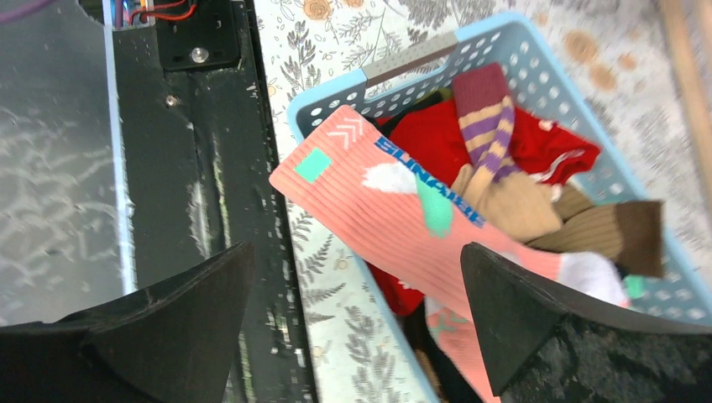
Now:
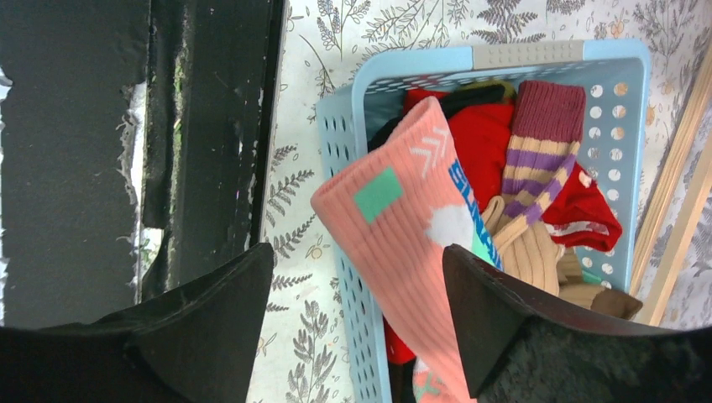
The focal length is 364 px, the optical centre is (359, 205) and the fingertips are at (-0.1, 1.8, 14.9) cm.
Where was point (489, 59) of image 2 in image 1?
[379, 69]
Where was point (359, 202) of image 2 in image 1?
[299, 172]
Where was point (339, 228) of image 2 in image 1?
[288, 190]
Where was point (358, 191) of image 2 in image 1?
[296, 166]
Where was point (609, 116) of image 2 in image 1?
[531, 69]
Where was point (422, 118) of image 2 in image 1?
[332, 115]
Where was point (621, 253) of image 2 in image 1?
[614, 167]
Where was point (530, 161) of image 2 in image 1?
[479, 129]
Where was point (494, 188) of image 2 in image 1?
[459, 160]
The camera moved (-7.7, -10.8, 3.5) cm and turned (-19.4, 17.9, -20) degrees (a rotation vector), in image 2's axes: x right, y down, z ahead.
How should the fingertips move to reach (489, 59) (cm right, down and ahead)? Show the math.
In image 1: (379, 69)
Lens distortion: small
Without the rotation = (379, 69) rotated by (19.4, -17.9, 20) degrees = (338, -102)
Parallax in y = -102 - 59 = -161 px
Pixels from centre = -102 - 205 = -307 px
Depth = (focal length * move down - pixels from centre * move ahead) / parallax = (364 * (-10.8) - (-307) * 3.5) / (-161) = (-3931.2 - (-1074.5)) / (-161) = -2856.7 / (-161) = 17.7 cm
Right of the camera = (x - centre x) * depth / focal length = (489 - 359) * 17.7 / 364 = 6.3 cm
Down from the camera = (y - centre y) * depth / focal length = (59 - 205) * 17.7 / 364 = -7.1 cm
From the fingertips = (right, down, depth) - fingertips = (6.3, -7.1, 17.7) - (-0.1, 1.8, 14.9) = (6.4, -8.9, 2.8) cm
Between the fingers? no
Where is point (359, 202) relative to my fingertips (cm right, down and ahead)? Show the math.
In image 1: (299, 172)
Lens distortion: small
Without the rotation = (299, 172) rotated by (19.4, -17.9, 20) degrees = (202, -18)
Parallax in y = -18 - 202 = -220 px
Pixels from centre = -18 - 205 = -223 px
Depth = (focal length * move down - pixels from centre * move ahead) / parallax = (364 * (-10.8) - (-223) * 3.5) / (-220) = (-3931.2 - (-780.5)) / (-220) = -3150.7 / (-220) = 14.3 cm
Right of the camera = (x - centre x) * depth / focal length = (359 - 359) * 14.3 / 364 = 0.0 cm
Down from the camera = (y - centre y) * depth / focal length = (202 - 205) * 14.3 / 364 = -0.1 cm
From the fingertips = (right, down, depth) - fingertips = (0.0, -0.1, 14.3) - (-0.1, 1.8, 14.9) = (0.1, -1.9, -0.6) cm
Between the fingers? maybe
